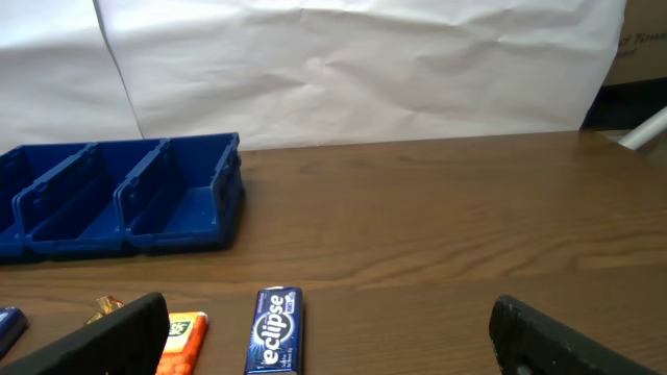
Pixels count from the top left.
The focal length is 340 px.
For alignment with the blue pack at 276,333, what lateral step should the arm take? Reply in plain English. The side offset from the fingertips to the blue pack at 276,333 works out to 44 millimetres left.
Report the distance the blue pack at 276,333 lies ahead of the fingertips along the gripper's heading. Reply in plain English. Projected onto the approach axis, the distance from the fingertips to the blue pack at 276,333 comes to 101 millimetres.
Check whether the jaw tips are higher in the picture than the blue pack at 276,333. Yes.
